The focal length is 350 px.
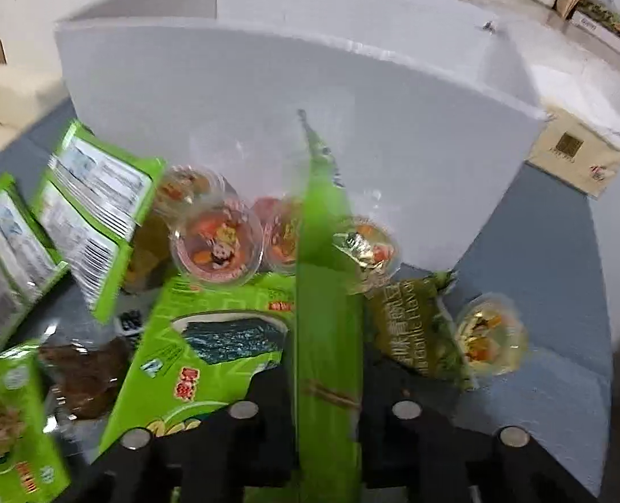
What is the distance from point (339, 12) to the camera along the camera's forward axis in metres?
0.273

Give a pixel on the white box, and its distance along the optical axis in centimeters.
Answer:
(271, 87), 14.5 centimeters

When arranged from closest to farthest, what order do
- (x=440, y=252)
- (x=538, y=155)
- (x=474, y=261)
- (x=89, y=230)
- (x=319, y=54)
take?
1. (x=319, y=54)
2. (x=89, y=230)
3. (x=440, y=252)
4. (x=474, y=261)
5. (x=538, y=155)

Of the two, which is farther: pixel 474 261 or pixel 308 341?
pixel 474 261

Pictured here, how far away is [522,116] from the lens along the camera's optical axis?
11.0 centimetres

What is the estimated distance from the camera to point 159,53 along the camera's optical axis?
0.148 m

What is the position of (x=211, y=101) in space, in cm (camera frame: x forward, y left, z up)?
(16.4, 5.1, 7.6)

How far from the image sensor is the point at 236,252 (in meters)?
0.167

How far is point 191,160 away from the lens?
206 mm

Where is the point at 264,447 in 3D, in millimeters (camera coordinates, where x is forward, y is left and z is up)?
(70, 11, -44)

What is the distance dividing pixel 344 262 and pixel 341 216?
0.013m

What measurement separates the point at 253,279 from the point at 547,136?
0.285 metres

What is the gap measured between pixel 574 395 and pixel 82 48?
0.377 m

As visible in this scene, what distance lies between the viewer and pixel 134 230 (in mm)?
138

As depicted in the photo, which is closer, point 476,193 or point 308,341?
point 308,341

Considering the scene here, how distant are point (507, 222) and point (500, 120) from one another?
14.9cm

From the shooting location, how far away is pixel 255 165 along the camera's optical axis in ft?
0.623

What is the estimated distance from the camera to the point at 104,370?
0.441 feet

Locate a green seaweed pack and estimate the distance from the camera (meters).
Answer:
[328, 292], 0.082 meters
